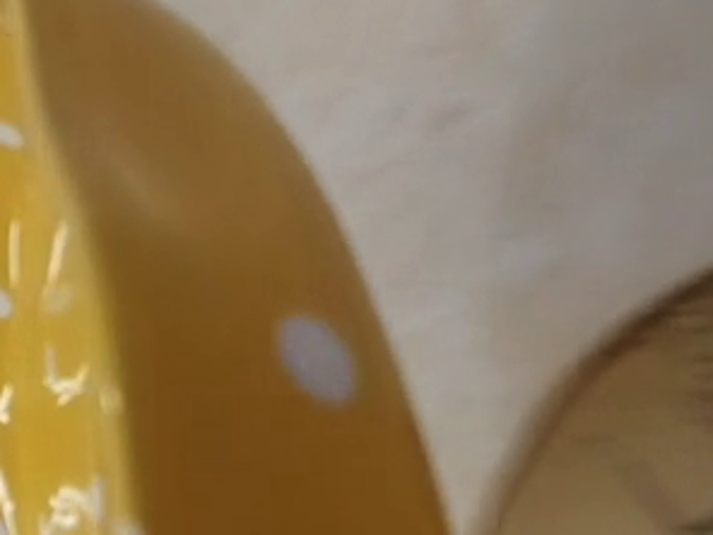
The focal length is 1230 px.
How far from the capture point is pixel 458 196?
353 millimetres

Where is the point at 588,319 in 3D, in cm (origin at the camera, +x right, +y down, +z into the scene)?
(5.8, 1.3, 30.2)

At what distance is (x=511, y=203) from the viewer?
0.334m

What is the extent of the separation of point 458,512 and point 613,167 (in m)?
0.101

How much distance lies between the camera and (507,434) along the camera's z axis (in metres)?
0.319

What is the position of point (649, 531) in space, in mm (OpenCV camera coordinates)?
(59, 54, 243)

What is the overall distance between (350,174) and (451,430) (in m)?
0.102

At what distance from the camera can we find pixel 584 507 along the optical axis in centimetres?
25.2

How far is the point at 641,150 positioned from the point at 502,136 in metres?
0.054

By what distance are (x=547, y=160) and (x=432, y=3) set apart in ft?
0.269

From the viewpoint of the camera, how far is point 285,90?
0.447 m

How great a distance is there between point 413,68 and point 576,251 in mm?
102

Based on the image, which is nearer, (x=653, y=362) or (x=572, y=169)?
(x=653, y=362)

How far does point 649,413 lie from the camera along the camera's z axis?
9.50 inches

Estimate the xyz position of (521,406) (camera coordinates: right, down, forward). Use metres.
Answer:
(0.043, 0.036, 0.317)

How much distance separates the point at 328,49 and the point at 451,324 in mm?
128

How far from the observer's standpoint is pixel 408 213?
0.371 m

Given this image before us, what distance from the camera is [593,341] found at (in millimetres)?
300

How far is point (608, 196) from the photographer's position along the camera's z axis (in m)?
0.304
